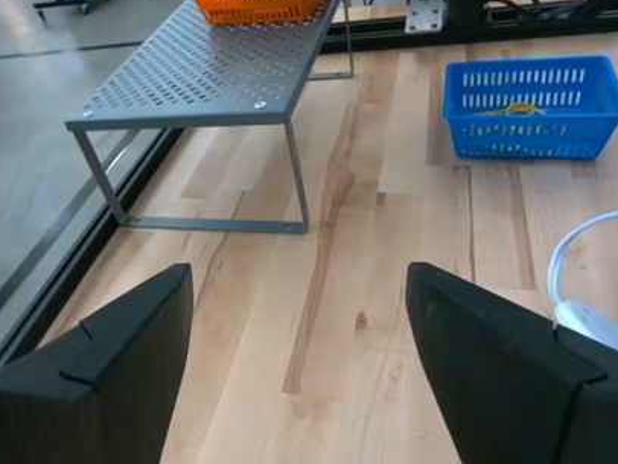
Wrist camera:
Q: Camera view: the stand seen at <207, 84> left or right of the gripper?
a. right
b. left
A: b. left
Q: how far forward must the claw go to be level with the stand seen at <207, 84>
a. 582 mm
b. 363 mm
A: b. 363 mm
